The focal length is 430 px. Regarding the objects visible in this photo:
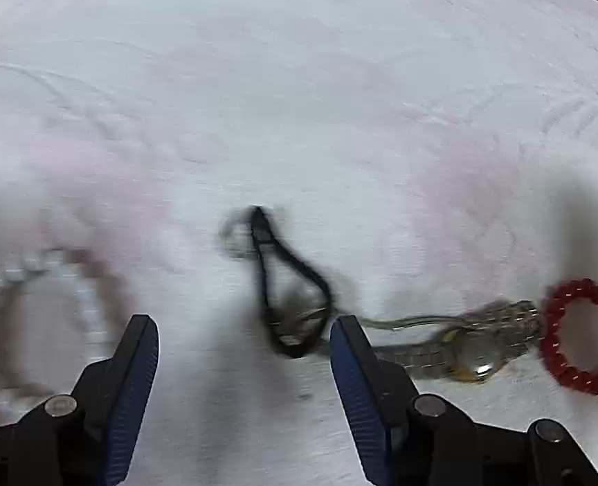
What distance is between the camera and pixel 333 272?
0.17m

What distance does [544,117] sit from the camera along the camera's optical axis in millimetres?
236

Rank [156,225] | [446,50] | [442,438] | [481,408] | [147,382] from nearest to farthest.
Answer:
[442,438] < [147,382] < [481,408] < [156,225] < [446,50]

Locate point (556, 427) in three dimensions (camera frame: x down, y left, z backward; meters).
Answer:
(0.040, -0.057, -0.073)

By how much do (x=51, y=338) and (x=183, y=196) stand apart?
81 millimetres

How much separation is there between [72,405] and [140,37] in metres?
0.24

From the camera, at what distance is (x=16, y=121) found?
183 millimetres

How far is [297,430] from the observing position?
140 millimetres

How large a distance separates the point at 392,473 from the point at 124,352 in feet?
0.22

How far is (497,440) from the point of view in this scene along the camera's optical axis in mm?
78

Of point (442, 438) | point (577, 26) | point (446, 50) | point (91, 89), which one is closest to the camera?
point (442, 438)

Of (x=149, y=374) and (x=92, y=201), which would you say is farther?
(x=92, y=201)

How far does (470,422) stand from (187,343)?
105mm

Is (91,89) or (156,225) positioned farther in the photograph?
(91,89)

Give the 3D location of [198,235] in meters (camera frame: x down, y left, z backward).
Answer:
(-0.003, 0.041, -0.170)

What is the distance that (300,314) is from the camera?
161 mm

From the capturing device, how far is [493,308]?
17.0 centimetres

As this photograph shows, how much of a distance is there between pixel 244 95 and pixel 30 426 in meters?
0.19

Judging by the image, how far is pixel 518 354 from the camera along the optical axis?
0.522 ft

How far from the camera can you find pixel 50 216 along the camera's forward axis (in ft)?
0.53

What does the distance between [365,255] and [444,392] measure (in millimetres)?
65

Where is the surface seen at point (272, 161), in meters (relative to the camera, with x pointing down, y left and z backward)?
(-0.037, 0.012, -0.191)
